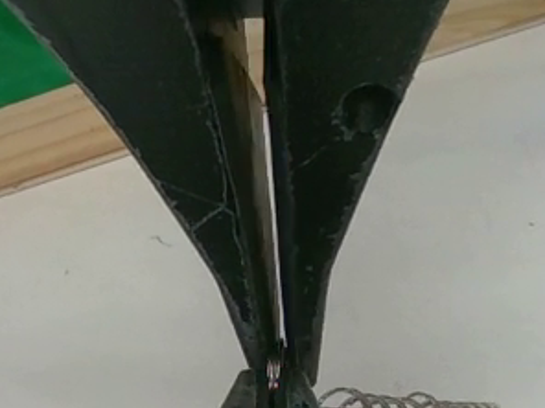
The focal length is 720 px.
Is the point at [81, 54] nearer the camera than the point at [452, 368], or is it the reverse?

the point at [81, 54]

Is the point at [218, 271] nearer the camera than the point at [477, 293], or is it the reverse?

the point at [218, 271]

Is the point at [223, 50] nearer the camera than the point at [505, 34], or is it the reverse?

the point at [223, 50]

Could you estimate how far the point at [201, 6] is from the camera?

3.4 inches

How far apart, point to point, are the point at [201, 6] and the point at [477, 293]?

10.5 inches

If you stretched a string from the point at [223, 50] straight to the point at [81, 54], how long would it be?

0.8 inches

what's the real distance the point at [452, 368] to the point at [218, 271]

8.0 inches

